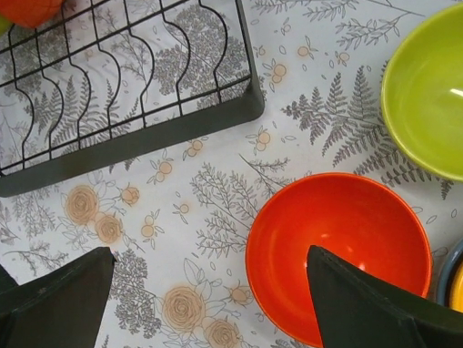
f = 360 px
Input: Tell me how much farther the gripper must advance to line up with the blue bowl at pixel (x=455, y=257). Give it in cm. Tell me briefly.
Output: Still 3.6 centimeters.
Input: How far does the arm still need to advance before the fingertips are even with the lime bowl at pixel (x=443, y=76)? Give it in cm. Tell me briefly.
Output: Approx. 13.9 centimeters.
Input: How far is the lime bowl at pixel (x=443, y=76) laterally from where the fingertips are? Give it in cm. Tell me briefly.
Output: Looks like 15.5 centimeters right.
